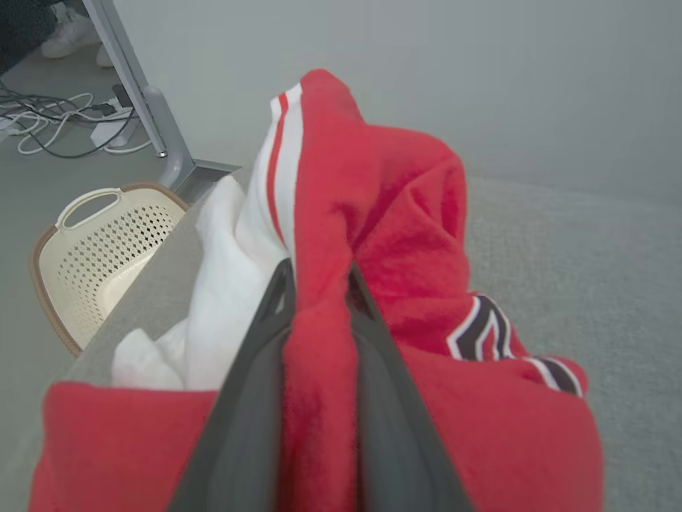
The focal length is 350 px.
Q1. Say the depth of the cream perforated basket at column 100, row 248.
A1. 23.9 inches

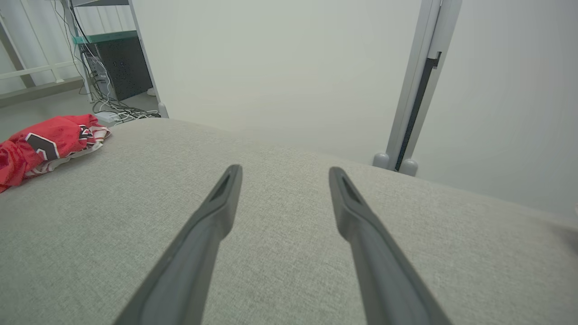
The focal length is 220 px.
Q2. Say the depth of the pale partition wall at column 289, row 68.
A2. 24.1 inches

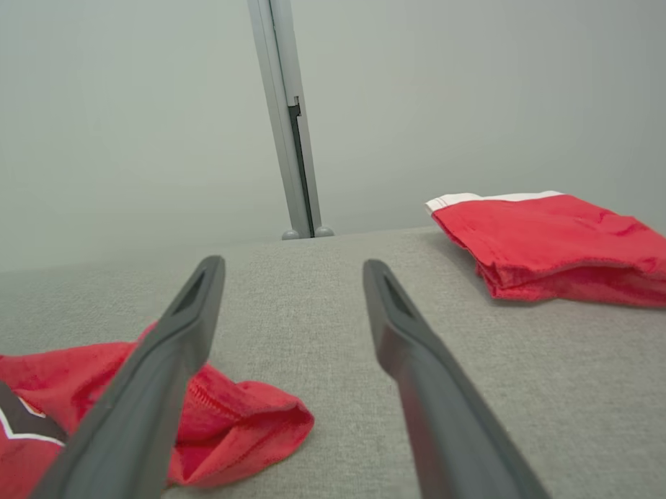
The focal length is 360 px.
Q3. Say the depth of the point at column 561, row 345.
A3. 9.3 inches

